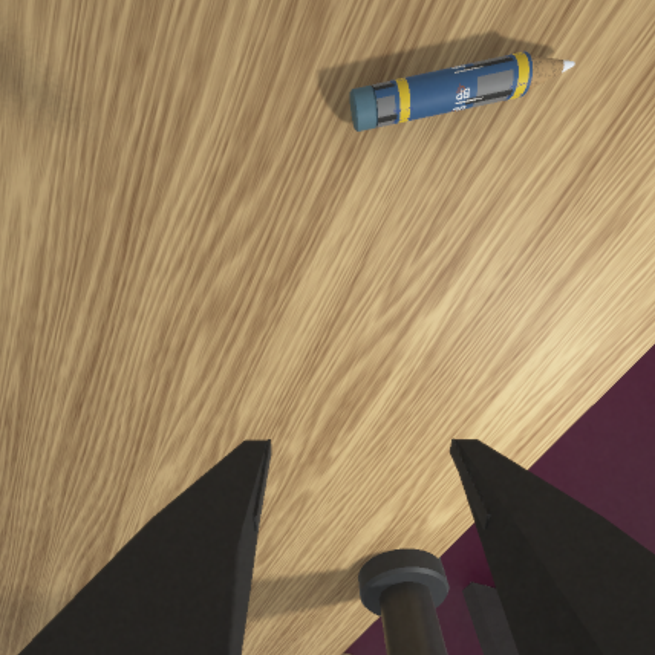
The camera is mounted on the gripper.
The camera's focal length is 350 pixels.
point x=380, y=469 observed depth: 30.3 centimeters.
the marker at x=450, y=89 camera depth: 16.0 centimeters.
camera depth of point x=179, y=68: 16.7 centimeters.
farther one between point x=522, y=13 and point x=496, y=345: Point x=496, y=345.
